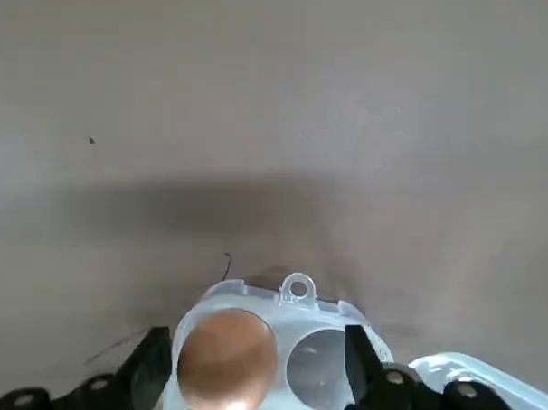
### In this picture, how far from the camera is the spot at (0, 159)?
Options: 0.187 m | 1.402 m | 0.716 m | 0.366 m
0.187 m

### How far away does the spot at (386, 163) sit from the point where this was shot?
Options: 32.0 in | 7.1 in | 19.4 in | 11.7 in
7.1 in

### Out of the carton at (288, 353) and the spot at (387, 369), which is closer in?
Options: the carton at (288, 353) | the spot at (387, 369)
the spot at (387, 369)

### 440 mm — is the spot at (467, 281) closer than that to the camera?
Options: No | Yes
Yes

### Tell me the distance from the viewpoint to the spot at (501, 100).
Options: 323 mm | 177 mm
177 mm

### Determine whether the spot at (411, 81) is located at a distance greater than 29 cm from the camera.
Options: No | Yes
No

